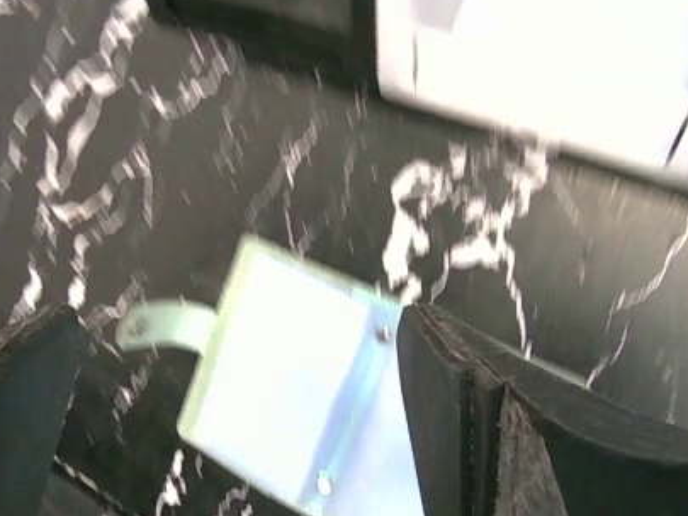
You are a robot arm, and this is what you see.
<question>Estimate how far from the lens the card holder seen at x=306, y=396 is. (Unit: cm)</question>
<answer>29.7</answer>
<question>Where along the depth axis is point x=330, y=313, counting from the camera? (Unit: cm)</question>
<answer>29.6</answer>
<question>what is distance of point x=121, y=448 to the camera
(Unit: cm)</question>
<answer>34.0</answer>
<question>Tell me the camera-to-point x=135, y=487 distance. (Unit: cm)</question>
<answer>33.6</answer>
